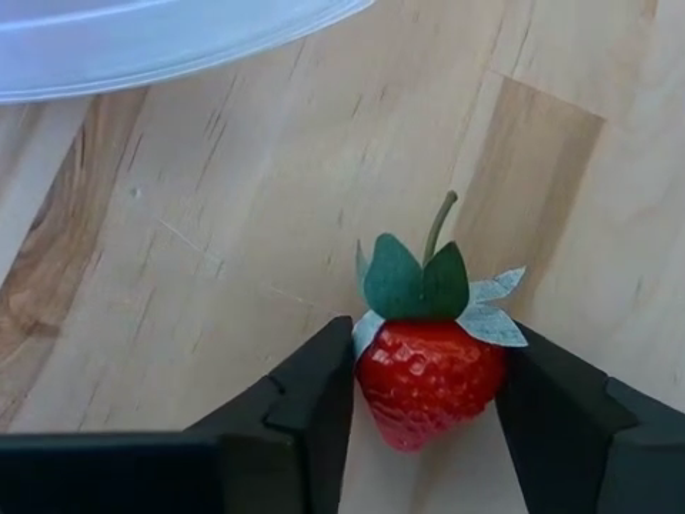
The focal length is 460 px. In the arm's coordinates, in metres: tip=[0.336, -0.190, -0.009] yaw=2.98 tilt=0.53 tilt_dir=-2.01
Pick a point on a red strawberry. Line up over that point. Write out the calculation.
Red strawberry: at (431, 373)
Going straight down, the gripper lands at: (431, 342)
Offset right in the image ≈ -0.006 m
Offset up in the image ≈ -0.005 m
Image right, in the arm's axes = (cos(yaw), sin(yaw)) = (cos(2.98), sin(2.98)) = (-0.987, 0.161)
Image up, in the arm's axes = (-sin(yaw), cos(yaw)) = (-0.161, -0.987)
Move = offset right * image right + offset up * image up = -0.006 * (-0.987, 0.161) + (-0.005) * (-0.161, -0.987) = (0.007, 0.004) m
New position = tip + move = (0.336, -0.190) + (0.007, 0.004) = (0.343, -0.186) m
Length of the move = sqrt(0.007^2 + 0.004^2) = 0.008 m
Lined up already (within 0.02 m)? 0.008 < 0.02, so yes
